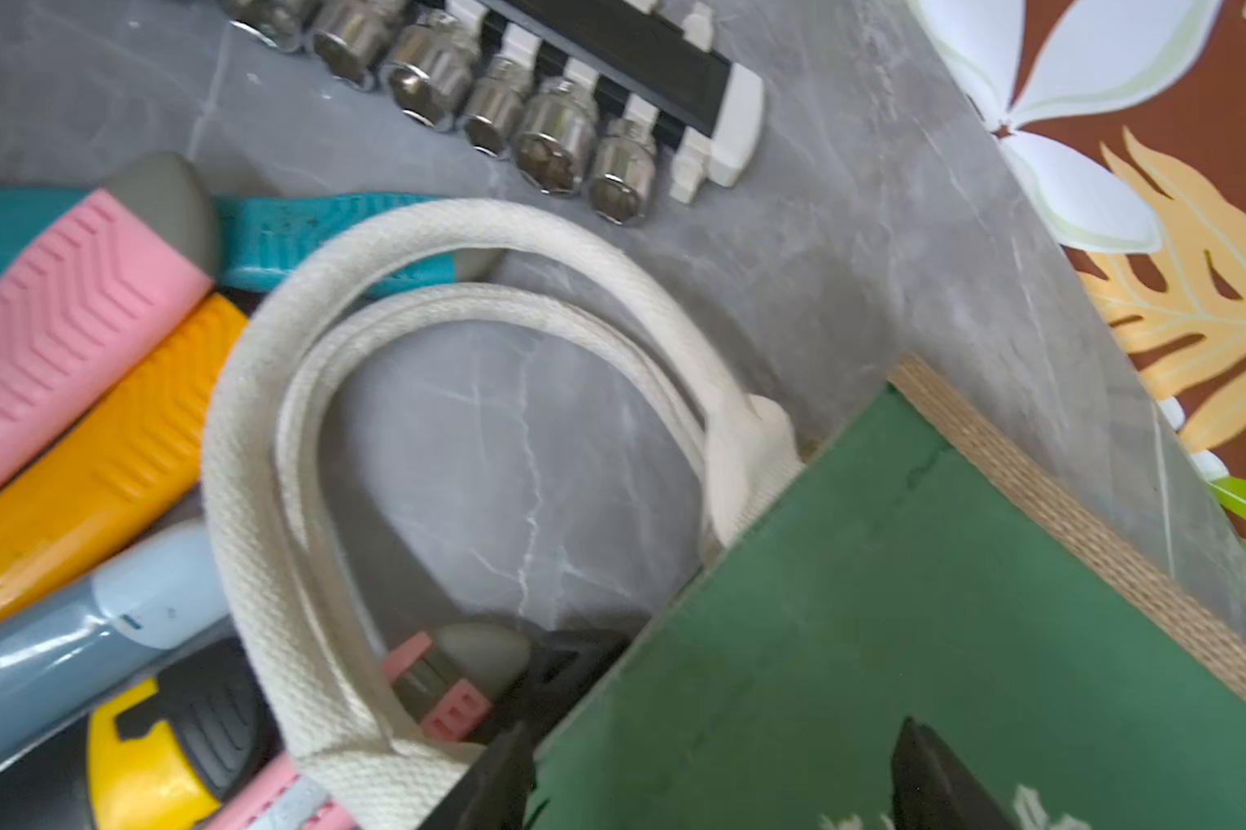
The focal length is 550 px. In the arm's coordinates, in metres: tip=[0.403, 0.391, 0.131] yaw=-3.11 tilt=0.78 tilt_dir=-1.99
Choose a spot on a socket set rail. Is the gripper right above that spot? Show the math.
Socket set rail: at (538, 59)
Where the gripper would land: (631, 711)
Offset right in the picture: about -0.033 m
Offset up in the picture: about 0.216 m
Picture right, in the arm's axes = (cos(yaw), sin(yaw)) = (cos(-3.11), sin(-3.11)) = (-1.000, -0.032)
Picture up, in the arm's axes = (-sin(yaw), cos(yaw)) = (0.032, -1.000)
Move = offset right * picture right + offset up * picture up = -0.033 * (-1.000, -0.032) + 0.216 * (0.032, -1.000) = (0.040, -0.215) m
Target = tip + move = (0.403, 0.391) + (0.040, -0.215) = (0.443, 0.176) m
Distance to move = sqrt(0.040^2 + (-0.215)^2) = 0.219 m
Lined up (within 0.02 m)? 0.219 >= 0.02, so no
